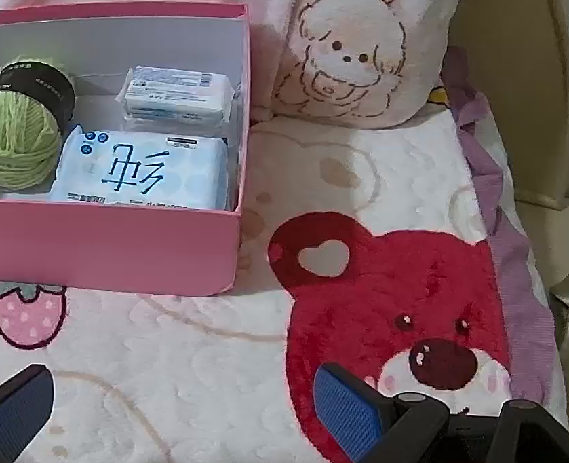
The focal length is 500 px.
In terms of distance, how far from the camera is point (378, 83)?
409 millimetres

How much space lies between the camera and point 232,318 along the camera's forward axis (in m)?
0.333

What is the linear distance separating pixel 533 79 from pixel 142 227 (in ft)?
1.732

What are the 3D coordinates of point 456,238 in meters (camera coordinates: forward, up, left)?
(0.382, -0.004, -0.136)

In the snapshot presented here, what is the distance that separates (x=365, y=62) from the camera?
39.7 cm

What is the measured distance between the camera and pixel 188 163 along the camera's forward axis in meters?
0.340

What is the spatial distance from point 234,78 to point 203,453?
0.993ft

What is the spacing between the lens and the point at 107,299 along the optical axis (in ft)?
1.090

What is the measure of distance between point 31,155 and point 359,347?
0.274 meters

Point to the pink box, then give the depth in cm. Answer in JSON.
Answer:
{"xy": [59, 236], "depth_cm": 27.4}

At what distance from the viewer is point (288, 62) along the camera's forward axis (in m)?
0.405

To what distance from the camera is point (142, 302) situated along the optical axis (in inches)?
13.18

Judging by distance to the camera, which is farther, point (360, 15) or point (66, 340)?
point (360, 15)

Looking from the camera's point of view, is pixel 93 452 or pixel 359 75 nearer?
pixel 93 452

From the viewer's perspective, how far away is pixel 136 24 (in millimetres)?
368

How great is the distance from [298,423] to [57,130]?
0.282 metres

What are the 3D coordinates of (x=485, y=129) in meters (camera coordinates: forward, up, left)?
(0.460, 0.099, -0.200)
